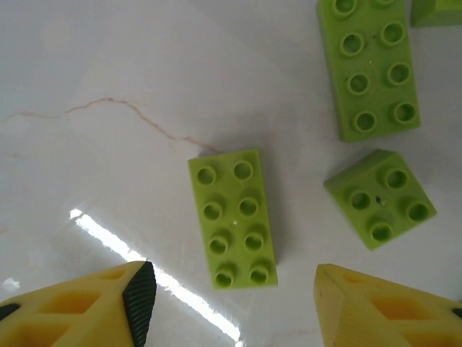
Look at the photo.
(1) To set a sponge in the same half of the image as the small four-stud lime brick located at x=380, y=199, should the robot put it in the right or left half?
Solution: right
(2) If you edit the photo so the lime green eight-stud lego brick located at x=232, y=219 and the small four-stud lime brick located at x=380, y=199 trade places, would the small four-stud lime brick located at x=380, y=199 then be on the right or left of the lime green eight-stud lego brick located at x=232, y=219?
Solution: left
